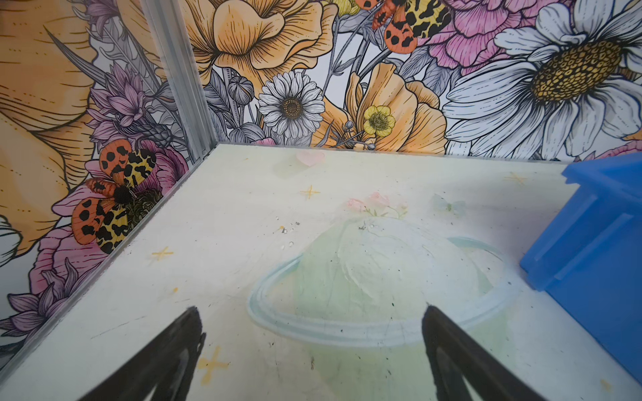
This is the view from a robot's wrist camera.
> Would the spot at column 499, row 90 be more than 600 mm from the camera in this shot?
No
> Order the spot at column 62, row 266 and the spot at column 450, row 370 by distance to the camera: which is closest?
spot at column 450, row 370
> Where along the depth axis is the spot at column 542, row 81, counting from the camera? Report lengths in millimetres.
353
